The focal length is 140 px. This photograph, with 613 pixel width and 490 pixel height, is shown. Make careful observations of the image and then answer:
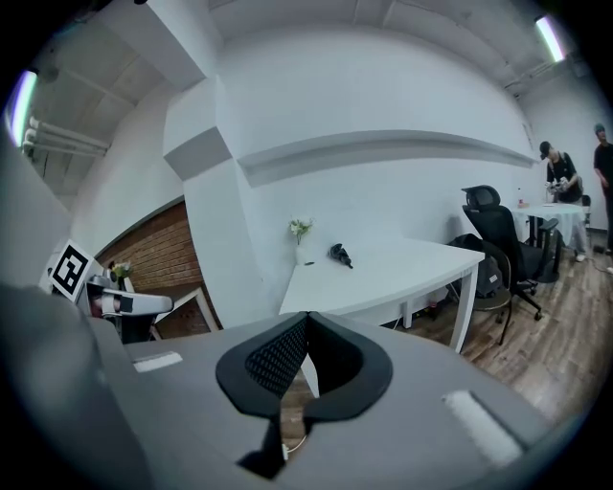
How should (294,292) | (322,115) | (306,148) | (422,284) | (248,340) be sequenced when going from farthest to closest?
(306,148) > (322,115) > (294,292) > (422,284) > (248,340)

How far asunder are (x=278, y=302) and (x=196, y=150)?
1.120 meters

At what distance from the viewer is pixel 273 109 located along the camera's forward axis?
2.255 ft

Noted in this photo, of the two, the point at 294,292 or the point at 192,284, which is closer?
the point at 294,292

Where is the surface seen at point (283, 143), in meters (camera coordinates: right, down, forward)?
(-0.138, -0.569, 0.726)

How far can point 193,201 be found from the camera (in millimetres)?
755

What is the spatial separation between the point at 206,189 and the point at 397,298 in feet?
3.509

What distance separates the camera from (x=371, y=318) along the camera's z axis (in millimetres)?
1008

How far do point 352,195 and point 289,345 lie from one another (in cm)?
96.3

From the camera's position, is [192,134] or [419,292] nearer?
[419,292]

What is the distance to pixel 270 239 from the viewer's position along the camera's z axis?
954 millimetres

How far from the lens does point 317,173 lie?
0.901 meters

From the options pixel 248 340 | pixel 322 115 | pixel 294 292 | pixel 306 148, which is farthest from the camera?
pixel 306 148

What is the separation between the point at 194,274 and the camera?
1.019m

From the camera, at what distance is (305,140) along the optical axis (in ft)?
2.395

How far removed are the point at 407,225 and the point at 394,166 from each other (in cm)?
43.9

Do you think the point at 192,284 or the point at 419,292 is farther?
the point at 192,284

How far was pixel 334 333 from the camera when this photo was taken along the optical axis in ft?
0.248

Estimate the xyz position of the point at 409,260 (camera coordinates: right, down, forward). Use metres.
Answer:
(0.436, 0.078, 0.548)

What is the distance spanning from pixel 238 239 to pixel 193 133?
2.164 feet

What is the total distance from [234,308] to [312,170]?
1.037 m

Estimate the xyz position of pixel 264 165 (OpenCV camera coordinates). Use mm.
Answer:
(-296, -531, 900)

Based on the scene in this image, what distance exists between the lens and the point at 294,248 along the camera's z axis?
0.958 meters
